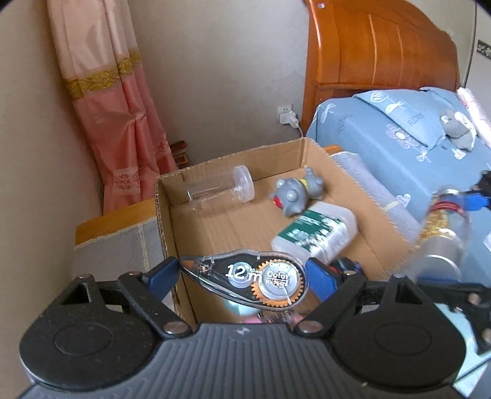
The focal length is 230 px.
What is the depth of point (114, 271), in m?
0.271
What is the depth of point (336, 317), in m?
0.064
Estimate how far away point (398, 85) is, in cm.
93.2
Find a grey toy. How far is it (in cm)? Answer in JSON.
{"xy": [292, 194], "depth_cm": 29.1}
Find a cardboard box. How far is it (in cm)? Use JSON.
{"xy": [229, 226], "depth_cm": 30.6}
